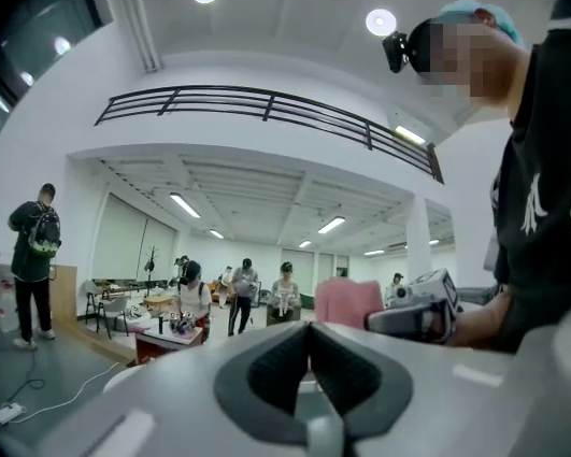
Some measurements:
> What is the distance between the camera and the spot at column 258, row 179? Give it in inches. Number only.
107.4
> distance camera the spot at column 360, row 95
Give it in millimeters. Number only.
2999
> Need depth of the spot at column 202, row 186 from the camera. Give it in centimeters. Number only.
305.7
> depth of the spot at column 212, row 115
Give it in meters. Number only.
1.869
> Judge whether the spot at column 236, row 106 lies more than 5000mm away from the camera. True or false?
False.
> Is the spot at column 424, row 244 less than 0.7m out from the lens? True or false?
False.
